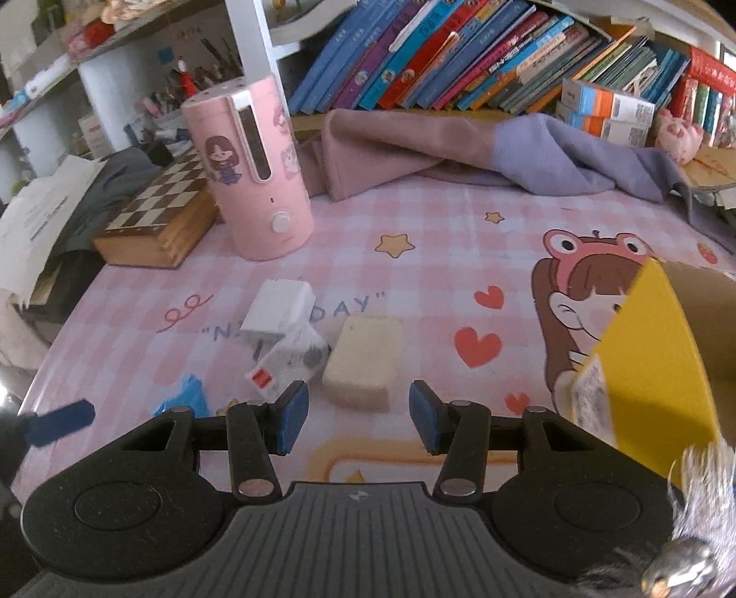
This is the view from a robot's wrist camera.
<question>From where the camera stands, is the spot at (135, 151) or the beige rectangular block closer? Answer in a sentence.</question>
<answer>It's the beige rectangular block.</answer>
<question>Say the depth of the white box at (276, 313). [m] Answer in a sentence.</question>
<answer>The depth is 0.24 m.</answer>
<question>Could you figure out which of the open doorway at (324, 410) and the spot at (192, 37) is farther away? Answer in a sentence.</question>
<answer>I can't find the open doorway in this picture.</answer>
